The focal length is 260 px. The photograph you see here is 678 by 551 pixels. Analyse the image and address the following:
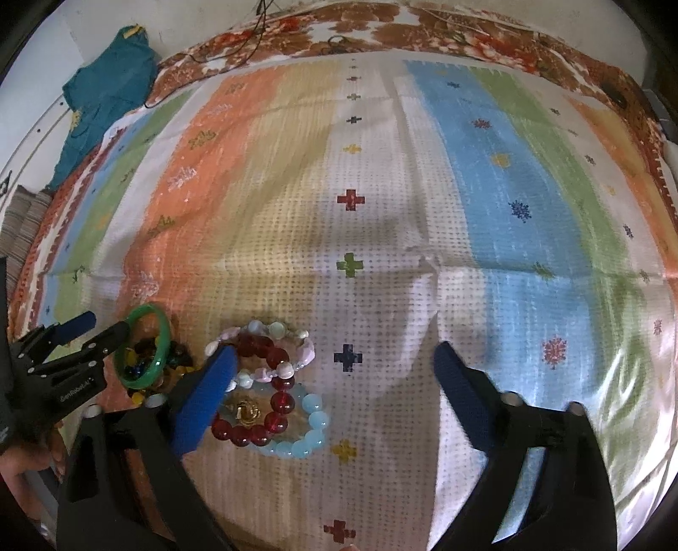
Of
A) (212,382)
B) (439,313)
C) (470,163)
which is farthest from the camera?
(470,163)

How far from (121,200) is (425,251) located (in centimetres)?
36.5

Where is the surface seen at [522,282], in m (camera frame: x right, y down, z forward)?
(0.123, 0.003, 0.143)

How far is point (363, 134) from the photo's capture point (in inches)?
8.71

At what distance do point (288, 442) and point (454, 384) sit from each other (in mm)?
102

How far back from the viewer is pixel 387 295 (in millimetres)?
154

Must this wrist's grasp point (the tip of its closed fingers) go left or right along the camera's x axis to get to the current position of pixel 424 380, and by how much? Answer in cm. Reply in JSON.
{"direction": "right", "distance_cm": 4.7}

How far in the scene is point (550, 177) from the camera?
184 mm

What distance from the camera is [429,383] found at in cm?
13.1

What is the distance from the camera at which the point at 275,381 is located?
13.5 cm

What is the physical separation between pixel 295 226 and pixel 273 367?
0.324ft

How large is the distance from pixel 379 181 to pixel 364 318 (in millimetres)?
109

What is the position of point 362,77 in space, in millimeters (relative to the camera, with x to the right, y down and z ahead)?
(34, -278, 284)

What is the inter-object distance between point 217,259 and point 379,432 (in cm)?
16.5

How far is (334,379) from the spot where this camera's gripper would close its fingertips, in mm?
26

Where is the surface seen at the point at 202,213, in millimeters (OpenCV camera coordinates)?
(-124, -58, 210)

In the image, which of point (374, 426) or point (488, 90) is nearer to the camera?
point (374, 426)

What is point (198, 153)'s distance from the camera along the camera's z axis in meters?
0.25

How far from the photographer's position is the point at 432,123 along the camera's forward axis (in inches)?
8.75

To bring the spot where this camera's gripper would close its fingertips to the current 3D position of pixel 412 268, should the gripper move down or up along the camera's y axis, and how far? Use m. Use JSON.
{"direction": "up", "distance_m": 0.042}

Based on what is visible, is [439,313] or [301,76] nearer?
[439,313]

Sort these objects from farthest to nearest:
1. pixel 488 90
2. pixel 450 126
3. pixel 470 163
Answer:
pixel 488 90, pixel 450 126, pixel 470 163

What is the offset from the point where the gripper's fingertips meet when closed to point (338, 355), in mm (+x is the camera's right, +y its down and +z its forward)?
(-1, 9, 18)

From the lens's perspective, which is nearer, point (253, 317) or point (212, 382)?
point (212, 382)

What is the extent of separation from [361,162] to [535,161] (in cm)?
18.8

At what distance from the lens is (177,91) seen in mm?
389

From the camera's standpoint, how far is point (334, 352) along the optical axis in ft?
0.48
